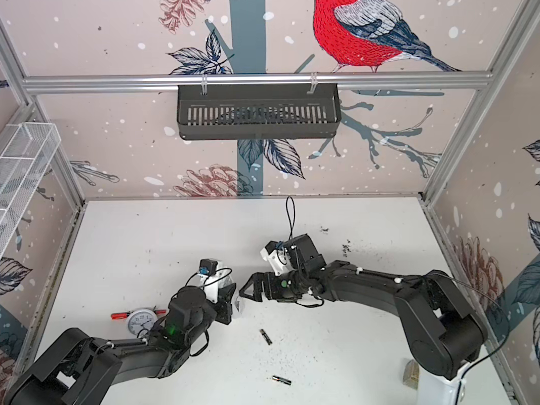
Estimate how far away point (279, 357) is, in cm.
89.5
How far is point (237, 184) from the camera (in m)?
1.27
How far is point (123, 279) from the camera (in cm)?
107.4
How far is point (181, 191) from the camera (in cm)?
128.9
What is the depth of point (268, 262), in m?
0.90
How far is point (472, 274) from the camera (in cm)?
105.6
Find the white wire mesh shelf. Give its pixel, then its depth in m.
(8, 188), 0.844 m
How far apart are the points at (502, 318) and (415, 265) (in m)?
0.24
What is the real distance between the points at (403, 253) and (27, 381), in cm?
99.4
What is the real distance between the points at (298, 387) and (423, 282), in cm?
42.6
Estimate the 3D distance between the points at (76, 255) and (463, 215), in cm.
117.5
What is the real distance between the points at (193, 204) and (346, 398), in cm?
76.2
